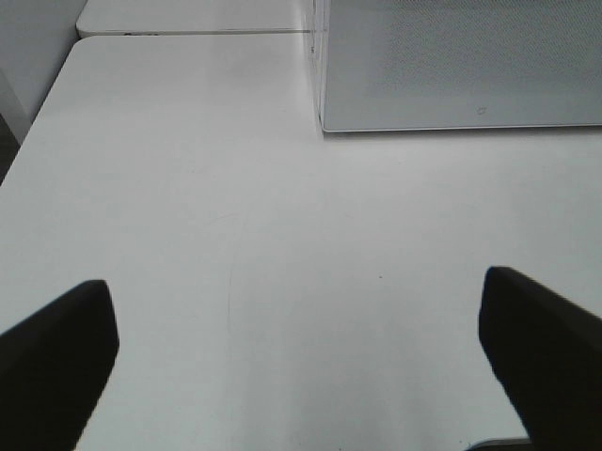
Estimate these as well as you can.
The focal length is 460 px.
the surface at column 118, row 186 range from camera ... 500 mm
depth at the surface at column 240, row 18 ... 728 mm
distance camera to the surface at column 132, row 417 ... 348 mm
the surface at column 282, row 111 vs the surface at column 265, row 321 closest ... the surface at column 265, row 321
the surface at column 582, row 241 distance from lens ... 455 mm
lens-to-surface at column 64, row 413 distance ... 97 mm
the surface at column 240, row 18 to the surface at column 265, row 321 dist ... 516 mm
